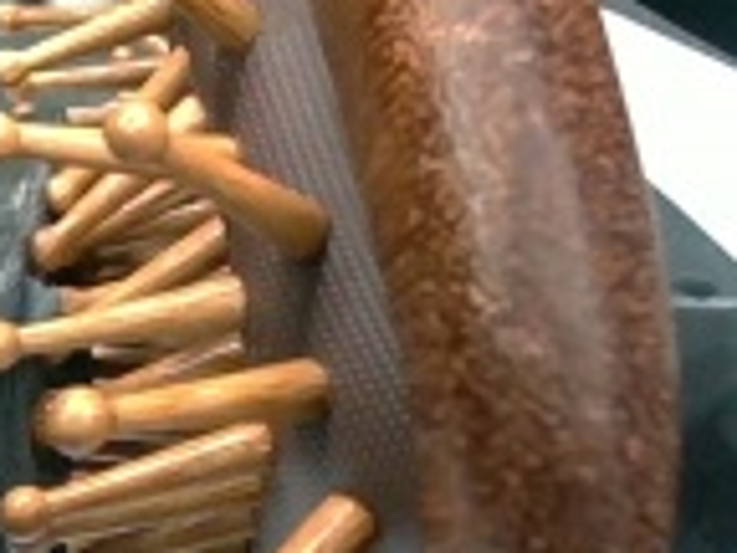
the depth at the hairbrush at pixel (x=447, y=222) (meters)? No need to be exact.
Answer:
0.07
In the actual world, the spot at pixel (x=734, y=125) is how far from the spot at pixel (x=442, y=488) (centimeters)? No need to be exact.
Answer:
47
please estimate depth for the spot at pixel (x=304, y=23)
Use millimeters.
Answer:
81
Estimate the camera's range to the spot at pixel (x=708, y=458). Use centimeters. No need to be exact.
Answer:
9
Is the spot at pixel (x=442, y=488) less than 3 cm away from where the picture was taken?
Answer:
no
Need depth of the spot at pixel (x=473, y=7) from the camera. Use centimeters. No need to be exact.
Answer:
7
